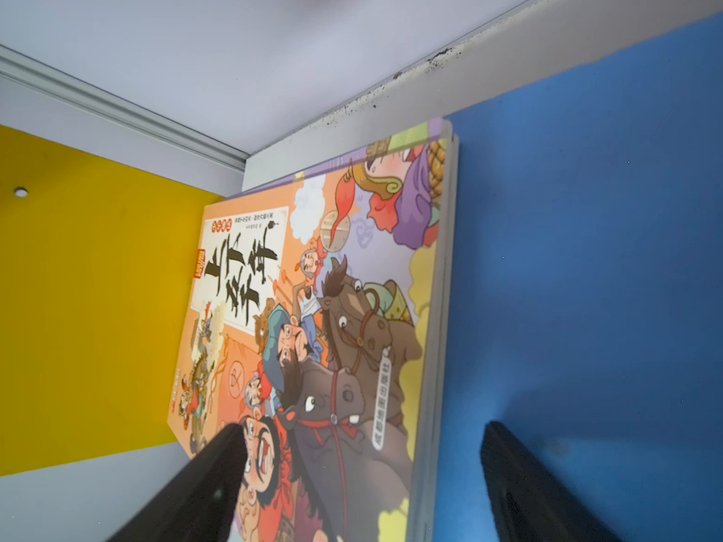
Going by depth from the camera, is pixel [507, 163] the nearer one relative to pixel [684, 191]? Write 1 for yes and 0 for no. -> 0
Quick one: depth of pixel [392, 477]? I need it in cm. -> 9.9 cm
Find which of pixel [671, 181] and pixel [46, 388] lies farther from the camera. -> pixel [46, 388]
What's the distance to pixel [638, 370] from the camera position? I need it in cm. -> 7.8 cm
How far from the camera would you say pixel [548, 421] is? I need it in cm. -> 8.9 cm
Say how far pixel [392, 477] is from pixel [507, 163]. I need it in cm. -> 10.3 cm
